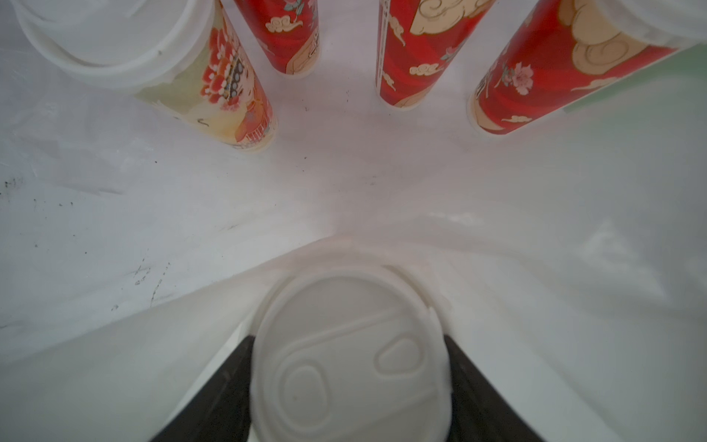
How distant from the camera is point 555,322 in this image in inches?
10.59

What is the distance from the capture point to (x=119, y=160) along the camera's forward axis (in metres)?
0.269

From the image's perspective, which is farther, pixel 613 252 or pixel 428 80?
pixel 613 252

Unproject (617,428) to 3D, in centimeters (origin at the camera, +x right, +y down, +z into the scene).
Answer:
(26.3, 19.3, 26.6)

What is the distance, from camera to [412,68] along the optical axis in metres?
0.188

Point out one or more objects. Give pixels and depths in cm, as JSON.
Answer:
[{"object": "sixth cup", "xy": [344, 383], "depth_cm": 8.1}]

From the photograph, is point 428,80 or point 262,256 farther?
point 262,256

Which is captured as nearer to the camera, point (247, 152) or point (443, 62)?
point (443, 62)

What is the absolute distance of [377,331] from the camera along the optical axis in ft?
0.280

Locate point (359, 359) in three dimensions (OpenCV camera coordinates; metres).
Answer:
(0.002, 0.042, 0.084)

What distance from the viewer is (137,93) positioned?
11.9 centimetres

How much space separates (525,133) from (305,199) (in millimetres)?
251

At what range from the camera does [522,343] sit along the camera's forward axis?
0.879ft

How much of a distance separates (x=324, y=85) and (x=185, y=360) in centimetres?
31.7

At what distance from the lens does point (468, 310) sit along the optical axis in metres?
0.269

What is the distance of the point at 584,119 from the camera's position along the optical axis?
0.275 meters

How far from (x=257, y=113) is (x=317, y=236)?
4.92 inches

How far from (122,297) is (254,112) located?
0.792 ft
